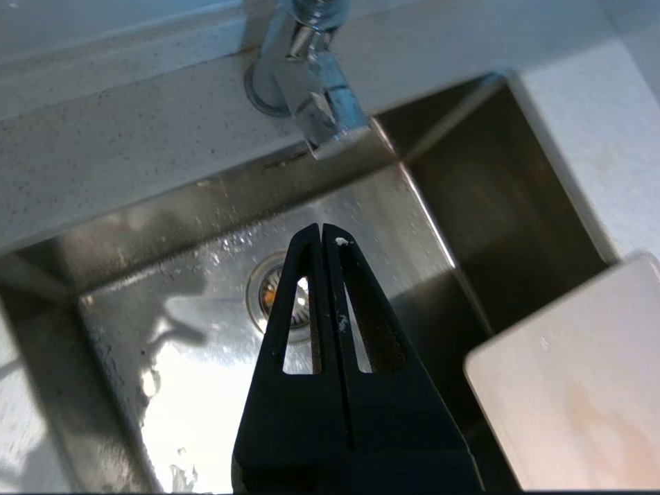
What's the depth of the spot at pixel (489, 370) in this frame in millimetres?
356 millimetres.
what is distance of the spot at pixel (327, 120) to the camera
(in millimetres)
267 millimetres.
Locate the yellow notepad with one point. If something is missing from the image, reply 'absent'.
absent
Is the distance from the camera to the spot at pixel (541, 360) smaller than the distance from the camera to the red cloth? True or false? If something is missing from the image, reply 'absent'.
absent
